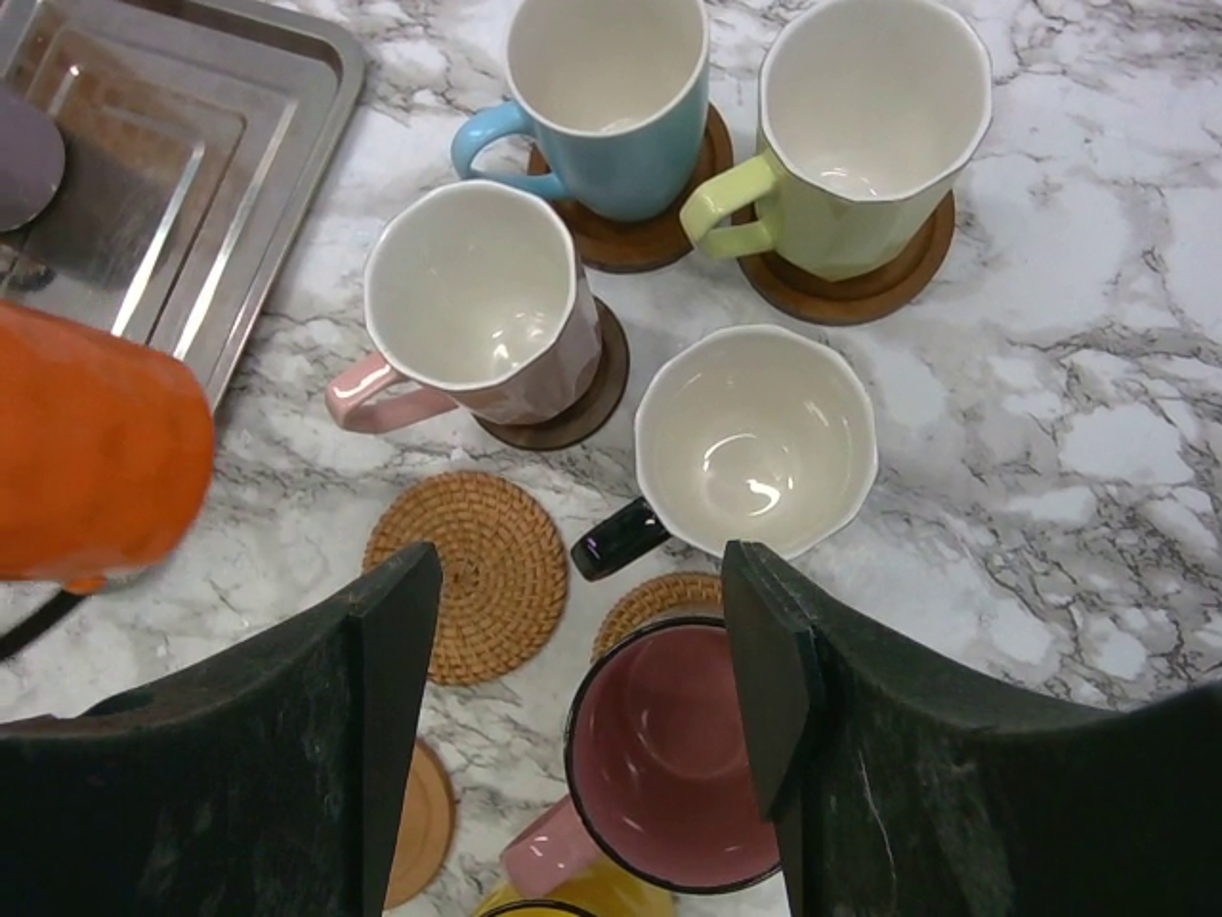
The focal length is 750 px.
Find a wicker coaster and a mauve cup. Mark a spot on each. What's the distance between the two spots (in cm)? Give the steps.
Wicker coaster: pixel (493, 535), depth ≈ 38.2 cm
Mauve cup: pixel (659, 797), depth ≈ 31.1 cm
Gap across the image ≈ 13.0 cm
Depth gap = 38.2 - 31.1 = 7.1 cm
Total distance = √(gap across the image² + depth gap²) = √(13.0² + 7.1²) = 14.8 cm
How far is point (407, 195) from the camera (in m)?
0.421
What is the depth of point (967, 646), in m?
0.352
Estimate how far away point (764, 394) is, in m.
0.308
